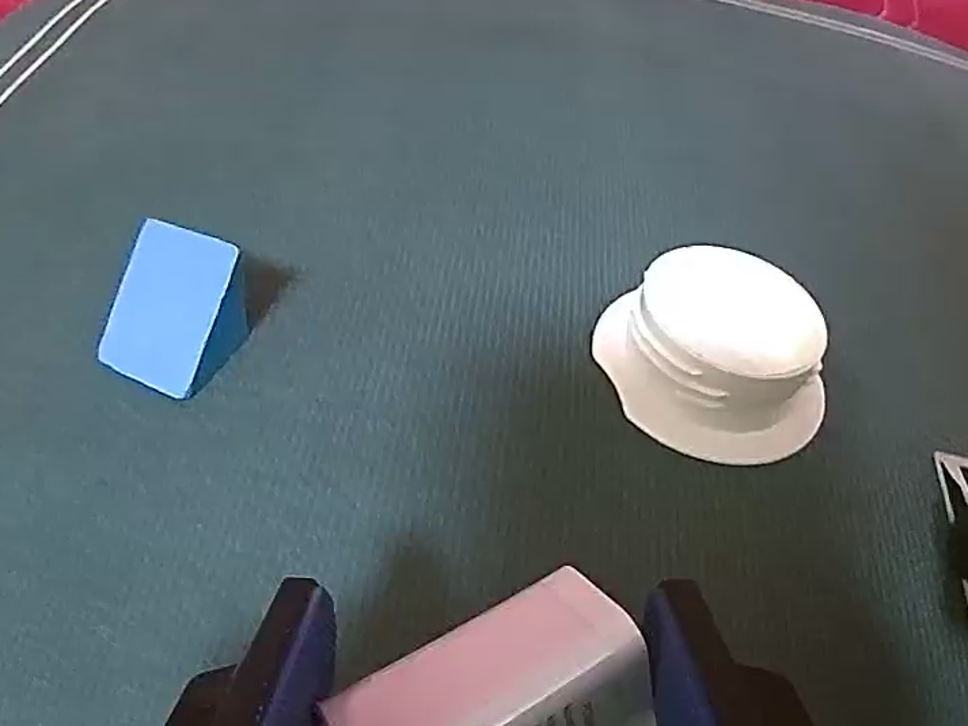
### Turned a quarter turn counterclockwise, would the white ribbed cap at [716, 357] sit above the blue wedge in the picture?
yes

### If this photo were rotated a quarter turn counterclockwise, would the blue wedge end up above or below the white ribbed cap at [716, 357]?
below

